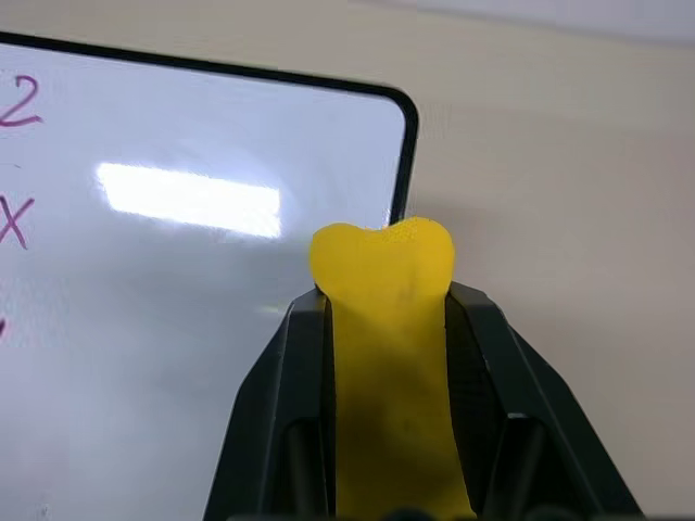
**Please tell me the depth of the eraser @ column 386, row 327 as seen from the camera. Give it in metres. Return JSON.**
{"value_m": 0.093}

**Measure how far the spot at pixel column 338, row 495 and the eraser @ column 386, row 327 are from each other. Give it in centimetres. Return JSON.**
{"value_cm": 3.6}

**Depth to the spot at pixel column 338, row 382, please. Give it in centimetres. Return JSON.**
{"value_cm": 9.2}

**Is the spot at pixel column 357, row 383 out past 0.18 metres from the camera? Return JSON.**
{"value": false}

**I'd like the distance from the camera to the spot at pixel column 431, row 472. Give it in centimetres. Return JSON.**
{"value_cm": 8.8}

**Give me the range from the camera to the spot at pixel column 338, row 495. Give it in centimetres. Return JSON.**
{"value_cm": 8.7}

